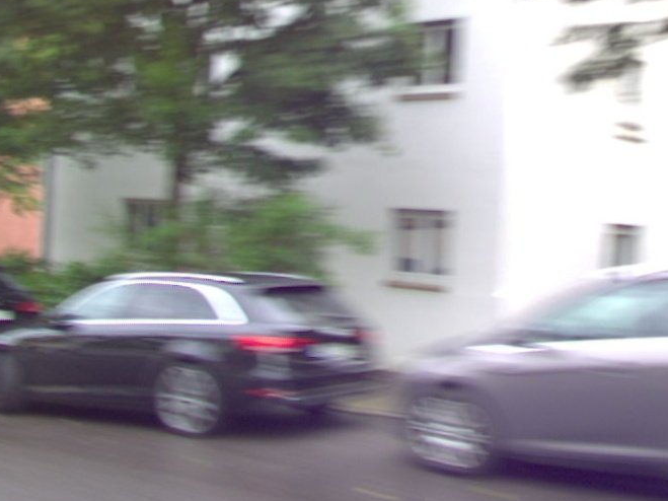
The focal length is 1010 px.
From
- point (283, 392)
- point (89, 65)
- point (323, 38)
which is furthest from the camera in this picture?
point (89, 65)

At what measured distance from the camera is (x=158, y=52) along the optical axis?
44.4ft

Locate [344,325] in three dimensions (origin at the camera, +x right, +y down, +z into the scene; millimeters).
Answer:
(111, 651, 9174)

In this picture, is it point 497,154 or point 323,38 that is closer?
point 323,38

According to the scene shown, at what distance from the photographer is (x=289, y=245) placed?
40.5 ft

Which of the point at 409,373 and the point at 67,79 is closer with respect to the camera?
the point at 409,373

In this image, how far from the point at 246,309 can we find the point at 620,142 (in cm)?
980

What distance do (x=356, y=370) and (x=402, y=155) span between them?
7093 millimetres

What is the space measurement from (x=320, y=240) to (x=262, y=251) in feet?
2.94

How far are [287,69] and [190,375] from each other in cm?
397

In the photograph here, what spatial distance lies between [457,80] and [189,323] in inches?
282

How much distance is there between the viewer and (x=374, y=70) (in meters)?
12.0

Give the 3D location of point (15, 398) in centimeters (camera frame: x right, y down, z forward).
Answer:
(-311, 144, 1077)

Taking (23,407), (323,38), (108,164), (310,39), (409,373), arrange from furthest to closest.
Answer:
(108,164), (310,39), (323,38), (23,407), (409,373)

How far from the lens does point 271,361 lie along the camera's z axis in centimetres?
869

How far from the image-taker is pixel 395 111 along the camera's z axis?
15.9 meters

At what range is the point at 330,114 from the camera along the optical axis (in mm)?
12429

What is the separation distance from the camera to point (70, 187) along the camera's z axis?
22.2 m

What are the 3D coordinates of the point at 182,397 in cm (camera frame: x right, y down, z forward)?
(-129, 126, 927)

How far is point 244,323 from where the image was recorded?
8.84m

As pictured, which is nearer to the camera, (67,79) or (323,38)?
(323,38)

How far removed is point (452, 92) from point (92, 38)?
5.25 m

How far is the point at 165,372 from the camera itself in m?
9.31
